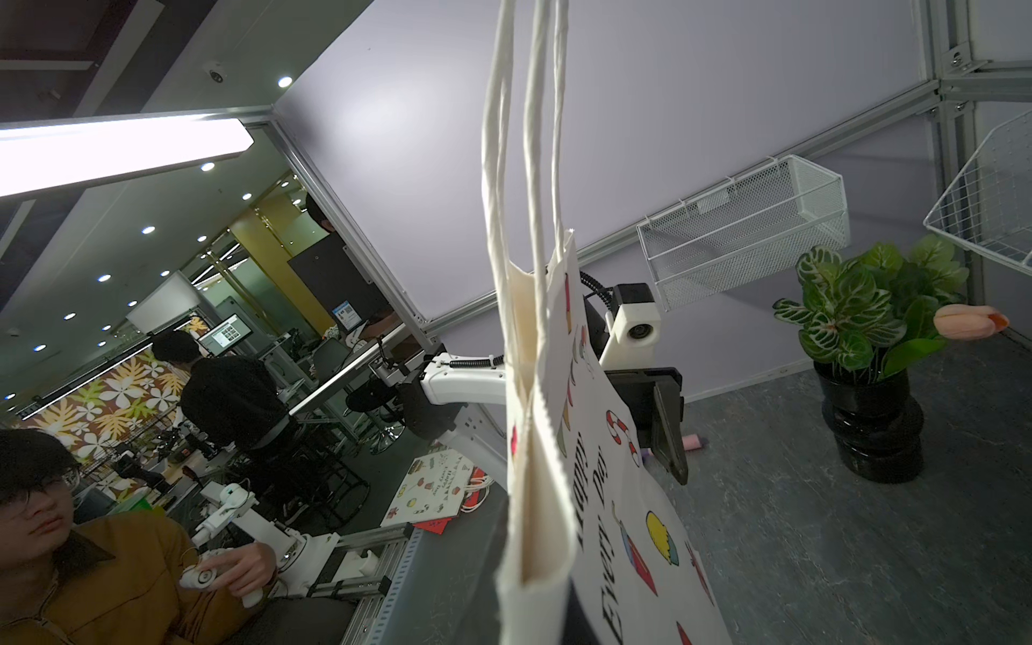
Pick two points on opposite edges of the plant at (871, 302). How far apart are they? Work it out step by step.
True span ~ 15.1 cm
Edges: (866, 252), (879, 380)
Span in pixels = sqrt((879 - 866)**2 + (380 - 252)**2) = 129 px
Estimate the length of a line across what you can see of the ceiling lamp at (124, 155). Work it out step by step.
True span ~ 8.0 cm
Edges: (120, 118), (127, 176)
Span in pixels = sqrt((127 - 120)**2 + (176 - 118)**2) = 58 px
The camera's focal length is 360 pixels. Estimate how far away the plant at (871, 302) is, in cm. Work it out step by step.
Distance = focal length * true span / span in pixels = 360 * 15.1 / 129 = 42.1 cm
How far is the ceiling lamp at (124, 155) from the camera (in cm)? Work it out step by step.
Distance = focal length * true span / span in pixels = 360 * 8.0 / 58 = 49.7 cm
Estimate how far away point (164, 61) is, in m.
2.07
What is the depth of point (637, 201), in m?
0.68
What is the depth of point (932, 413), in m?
0.54
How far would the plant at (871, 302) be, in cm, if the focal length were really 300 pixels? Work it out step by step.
Distance = focal length * true span / span in pixels = 300 * 15.1 / 129 = 35.1 cm
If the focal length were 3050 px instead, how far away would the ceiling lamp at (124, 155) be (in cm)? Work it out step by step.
Distance = focal length * true span / span in pixels = 3050 * 8.0 / 58 = 420.7 cm
